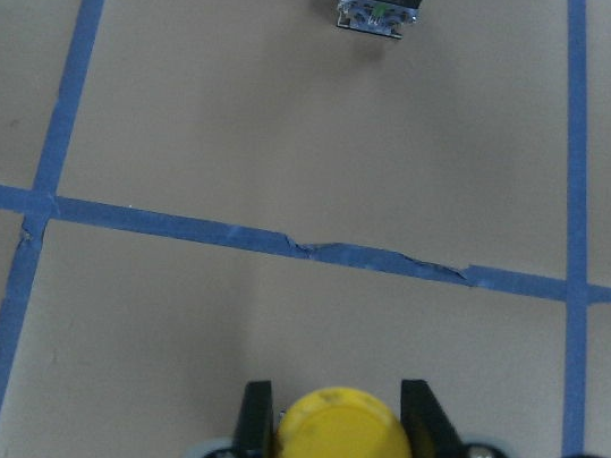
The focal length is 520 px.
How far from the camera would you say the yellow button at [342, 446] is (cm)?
Around 13.6 cm
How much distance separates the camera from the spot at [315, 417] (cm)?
Around 14.0 cm
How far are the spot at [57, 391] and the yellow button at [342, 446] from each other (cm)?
Around 12.7 cm
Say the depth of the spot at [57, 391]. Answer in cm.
Around 20.5 cm
